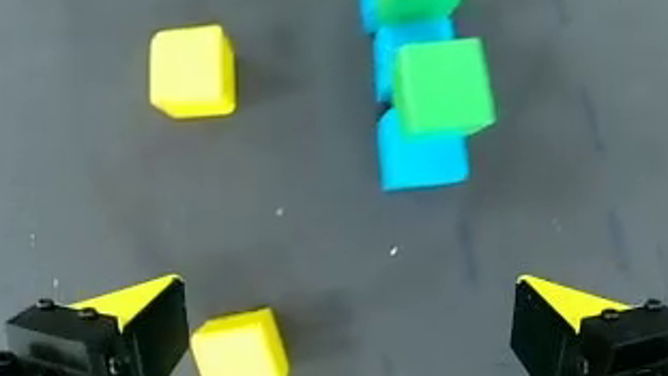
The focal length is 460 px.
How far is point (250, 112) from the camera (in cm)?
20.0
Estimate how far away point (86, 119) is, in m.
0.193
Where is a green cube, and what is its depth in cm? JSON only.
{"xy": [445, 97], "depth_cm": 14.9}
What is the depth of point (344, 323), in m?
0.187
